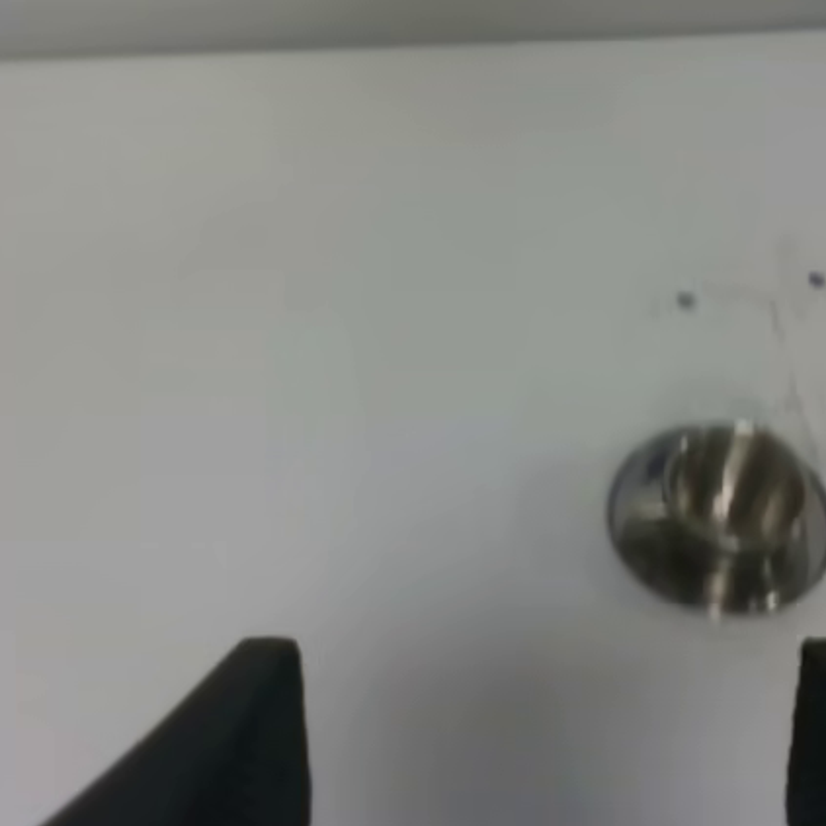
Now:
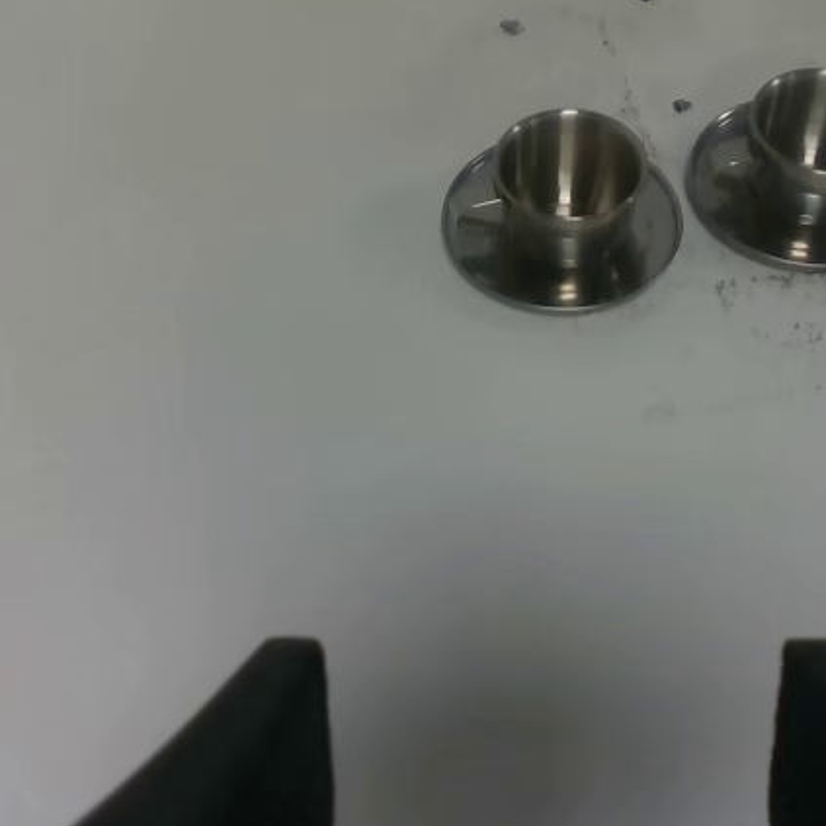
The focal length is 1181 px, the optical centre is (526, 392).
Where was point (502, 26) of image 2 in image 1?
[677, 298]
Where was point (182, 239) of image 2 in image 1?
[373, 494]
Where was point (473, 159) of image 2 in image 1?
[639, 447]
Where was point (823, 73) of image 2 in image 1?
out of view
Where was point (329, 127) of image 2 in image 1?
[512, 391]
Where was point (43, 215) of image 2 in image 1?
[253, 456]
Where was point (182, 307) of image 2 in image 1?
[368, 565]
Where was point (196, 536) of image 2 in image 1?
[364, 808]
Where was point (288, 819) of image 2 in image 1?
on the gripper
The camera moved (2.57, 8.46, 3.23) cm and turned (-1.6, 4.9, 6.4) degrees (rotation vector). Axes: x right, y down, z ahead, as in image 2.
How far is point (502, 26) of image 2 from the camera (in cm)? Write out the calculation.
Match in image 1: (677, 298)
Lens distortion: small
Without the rotation = (677, 298) rotated by (1.6, -4.9, -6.4) degrees = (563, 255)
Shift in y = 255 - 26 = 229 px
Pixels from centre = 255 - 392 = -137 px
Depth = (focal length * move down - pixels from centre * move ahead) / shift = (1181 * 8.46 - (-137) * 3.23) / 229 = (9991.26 - (-442.51)) / 229 = 10433.77 / 229 = 45.6 cm
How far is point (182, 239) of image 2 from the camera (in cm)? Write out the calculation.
Match in image 1: (373, 494)
Lens distortion: small
Without the rotation = (373, 494) rotated by (1.6, -4.9, -6.4) degrees = (280, 484)
Shift in y = 484 - 239 = 245 px
Pixels from centre = 484 - 392 = 92 px
Depth = (focal length * move down - pixels from centre * move ahead) / shift = (1181 * 8.46 - 92 * 3.23) / 245 = (9991.26 - 297.16) / 245 = 9694.1 / 245 = 39.6 cm
